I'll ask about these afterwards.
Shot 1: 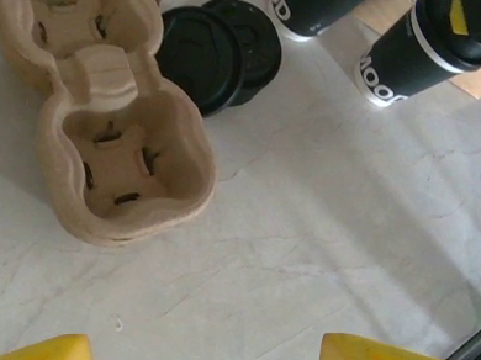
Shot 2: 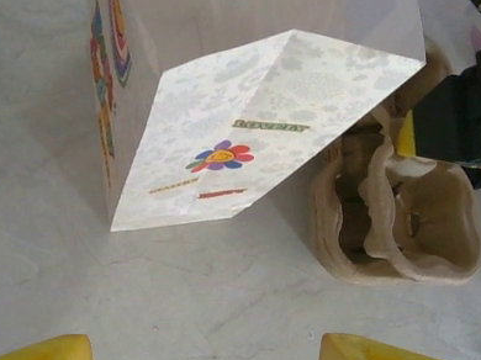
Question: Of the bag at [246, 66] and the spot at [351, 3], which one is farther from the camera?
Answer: the spot at [351, 3]

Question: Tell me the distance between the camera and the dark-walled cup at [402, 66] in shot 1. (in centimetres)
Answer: 47.6 cm

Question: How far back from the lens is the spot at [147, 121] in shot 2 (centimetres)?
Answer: 19.8 cm

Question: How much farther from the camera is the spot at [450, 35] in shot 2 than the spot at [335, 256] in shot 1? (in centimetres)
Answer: 14.8 cm

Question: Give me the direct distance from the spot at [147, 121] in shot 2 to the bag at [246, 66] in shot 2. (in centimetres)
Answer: 4.6 cm

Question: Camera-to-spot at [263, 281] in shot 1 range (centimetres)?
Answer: 40.3 cm

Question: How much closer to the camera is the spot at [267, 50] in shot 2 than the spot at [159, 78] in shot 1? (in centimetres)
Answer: 14.5 cm

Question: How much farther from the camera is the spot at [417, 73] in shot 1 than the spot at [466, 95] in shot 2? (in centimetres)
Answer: 15.2 cm

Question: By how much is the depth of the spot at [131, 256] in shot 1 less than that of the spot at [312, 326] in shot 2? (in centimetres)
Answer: 7.6 cm

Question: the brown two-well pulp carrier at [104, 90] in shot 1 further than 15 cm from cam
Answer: yes

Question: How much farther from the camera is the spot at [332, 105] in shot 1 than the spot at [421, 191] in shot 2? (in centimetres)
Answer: 9.1 cm

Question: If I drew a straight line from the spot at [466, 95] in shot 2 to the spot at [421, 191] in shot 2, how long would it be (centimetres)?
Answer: 11.5 cm

